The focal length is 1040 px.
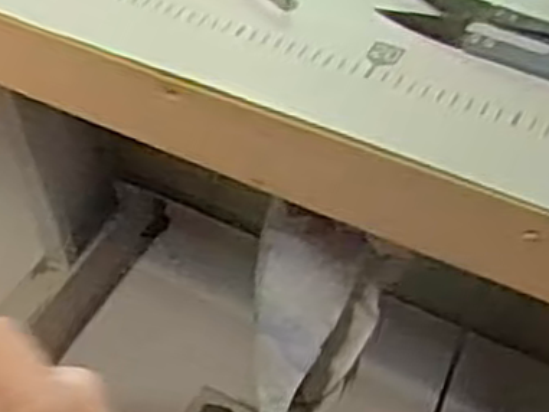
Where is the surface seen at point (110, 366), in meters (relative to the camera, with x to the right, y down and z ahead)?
(-0.191, 0.187, 1.199)

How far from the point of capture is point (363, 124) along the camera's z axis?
0.34m

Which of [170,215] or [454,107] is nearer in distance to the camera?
[454,107]

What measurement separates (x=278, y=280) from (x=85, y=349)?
2.360ft

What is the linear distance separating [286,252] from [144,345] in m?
0.71

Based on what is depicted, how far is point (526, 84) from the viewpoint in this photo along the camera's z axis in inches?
13.09

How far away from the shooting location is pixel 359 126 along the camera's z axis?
1.103 ft

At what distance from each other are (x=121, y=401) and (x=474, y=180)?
36.68 inches

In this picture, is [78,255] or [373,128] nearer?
[373,128]

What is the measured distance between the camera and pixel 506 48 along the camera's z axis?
34.2 cm

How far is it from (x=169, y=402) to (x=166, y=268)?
0.510ft

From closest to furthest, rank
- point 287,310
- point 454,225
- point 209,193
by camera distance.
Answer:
point 454,225 → point 287,310 → point 209,193

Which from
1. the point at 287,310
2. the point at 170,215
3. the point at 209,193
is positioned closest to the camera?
the point at 287,310

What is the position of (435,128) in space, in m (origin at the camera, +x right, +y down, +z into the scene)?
(0.050, -0.024, 0.329)

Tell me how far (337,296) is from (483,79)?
0.21m

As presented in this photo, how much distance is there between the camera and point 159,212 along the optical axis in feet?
4.01

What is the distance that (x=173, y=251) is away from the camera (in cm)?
122.0

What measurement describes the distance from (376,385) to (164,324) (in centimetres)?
26.9

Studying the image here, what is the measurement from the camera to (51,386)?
0.19 metres

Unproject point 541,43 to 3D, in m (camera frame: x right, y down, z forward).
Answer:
(0.085, -0.052, 0.340)

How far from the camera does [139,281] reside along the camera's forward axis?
4.005 feet

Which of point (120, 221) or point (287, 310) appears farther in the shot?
point (120, 221)

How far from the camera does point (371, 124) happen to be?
33.5 cm
